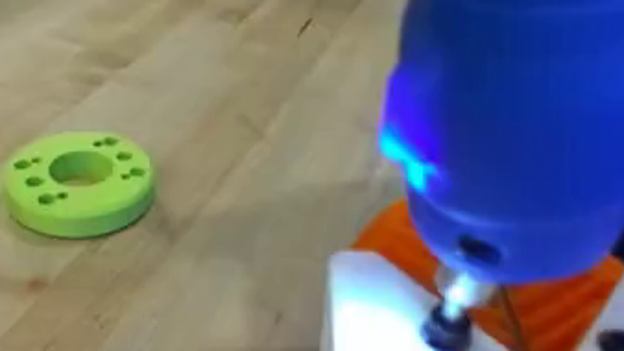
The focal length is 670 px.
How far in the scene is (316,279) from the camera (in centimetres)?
41.2

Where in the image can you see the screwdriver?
(600, 32)

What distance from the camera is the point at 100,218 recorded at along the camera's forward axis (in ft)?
1.324

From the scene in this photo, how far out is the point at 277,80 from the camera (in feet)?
2.000

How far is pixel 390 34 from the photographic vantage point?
28.55 inches

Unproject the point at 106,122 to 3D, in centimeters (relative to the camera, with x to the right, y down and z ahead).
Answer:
(-15.9, -4.1, 51.7)

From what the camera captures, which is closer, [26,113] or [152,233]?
[152,233]

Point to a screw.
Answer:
[453,326]

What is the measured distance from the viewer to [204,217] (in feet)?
1.454

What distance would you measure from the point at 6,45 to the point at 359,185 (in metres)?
0.345

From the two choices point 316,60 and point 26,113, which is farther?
point 316,60

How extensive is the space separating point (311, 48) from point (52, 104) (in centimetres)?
25.8

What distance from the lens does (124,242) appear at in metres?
0.413

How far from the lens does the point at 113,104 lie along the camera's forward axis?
0.538 m

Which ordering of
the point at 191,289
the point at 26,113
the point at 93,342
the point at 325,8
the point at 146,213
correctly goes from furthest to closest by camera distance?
1. the point at 325,8
2. the point at 26,113
3. the point at 146,213
4. the point at 191,289
5. the point at 93,342

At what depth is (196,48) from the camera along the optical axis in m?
0.635

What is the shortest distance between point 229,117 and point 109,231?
164mm

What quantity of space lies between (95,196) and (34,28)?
0.292 meters

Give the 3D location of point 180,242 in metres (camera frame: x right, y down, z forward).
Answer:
(-0.083, 0.042, 0.420)
